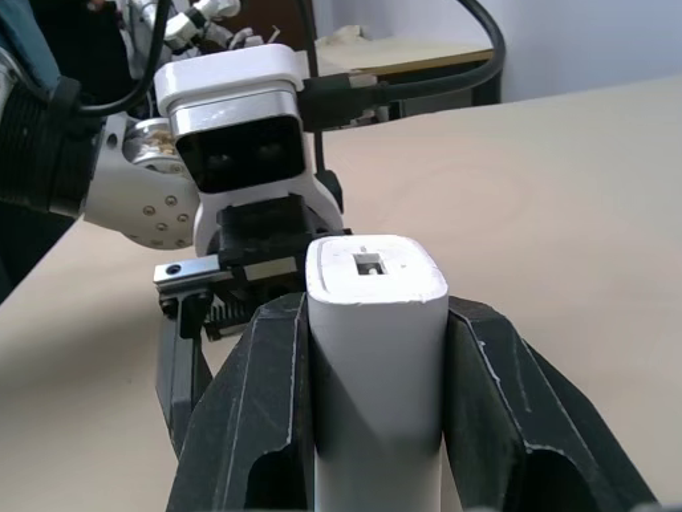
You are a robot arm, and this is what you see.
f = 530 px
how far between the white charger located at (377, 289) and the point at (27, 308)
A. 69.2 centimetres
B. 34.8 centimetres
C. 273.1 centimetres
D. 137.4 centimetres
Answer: B
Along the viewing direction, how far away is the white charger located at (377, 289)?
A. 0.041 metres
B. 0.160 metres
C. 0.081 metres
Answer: C
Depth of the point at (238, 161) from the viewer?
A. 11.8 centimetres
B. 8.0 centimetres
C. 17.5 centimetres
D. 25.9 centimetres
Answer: C
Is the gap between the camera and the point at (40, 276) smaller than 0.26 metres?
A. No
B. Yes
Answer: A
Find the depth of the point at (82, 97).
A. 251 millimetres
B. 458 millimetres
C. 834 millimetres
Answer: A
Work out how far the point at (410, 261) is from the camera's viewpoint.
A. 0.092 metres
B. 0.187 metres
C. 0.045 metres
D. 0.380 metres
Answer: A
